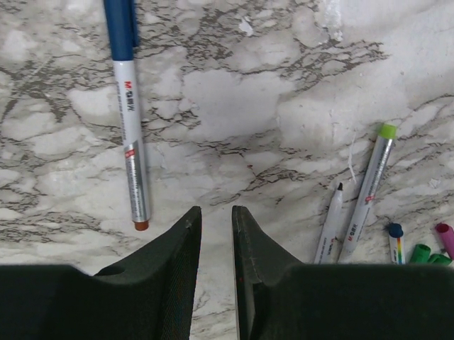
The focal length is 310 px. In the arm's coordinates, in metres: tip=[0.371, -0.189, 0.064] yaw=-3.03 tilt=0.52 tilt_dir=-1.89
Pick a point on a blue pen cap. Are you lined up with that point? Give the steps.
Blue pen cap: at (130, 42)
Spot straight below the gripper: (201, 172)
Error right in the picture ~ -0.034 m
Error up in the picture ~ 0.075 m
Picture right, in the arm's axes = (cos(yaw), sin(yaw)) = (cos(-3.03), sin(-3.03)) = (-0.994, -0.111)
Picture up, in the arm's axes = (-sin(yaw), cos(yaw)) = (0.111, -0.994)
Move = error right * picture right + error up * picture up = -0.034 * (-0.994, -0.111) + 0.075 * (0.111, -0.994) = (0.042, -0.071) m
Target = tip + move = (0.371, -0.189) + (0.042, -0.071) = (0.413, -0.260) m
Length of the move = sqrt(0.042**2 + (-0.071)**2) = 0.082 m
Lined up (within 0.02 m)? 0.082 >= 0.02, so no
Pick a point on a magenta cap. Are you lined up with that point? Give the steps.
Magenta cap: at (447, 234)
Spot straight below the gripper: (201, 172)
Error right in the picture ~ 0.204 m
Error up in the picture ~ -0.072 m
Picture right, in the arm's axes = (cos(yaw), sin(yaw)) = (cos(-3.03), sin(-3.03)) = (-0.994, -0.111)
Picture up, in the arm's axes = (-sin(yaw), cos(yaw)) = (0.111, -0.994)
Move = error right * picture right + error up * picture up = 0.204 * (-0.994, -0.111) + (-0.072) * (0.111, -0.994) = (-0.211, 0.049) m
Target = tip + move = (0.371, -0.189) + (-0.211, 0.049) = (0.160, -0.140) m
Length of the move = sqrt((-0.211)**2 + 0.049**2) = 0.217 m
Lined up (within 0.02 m)? 0.217 >= 0.02, so no
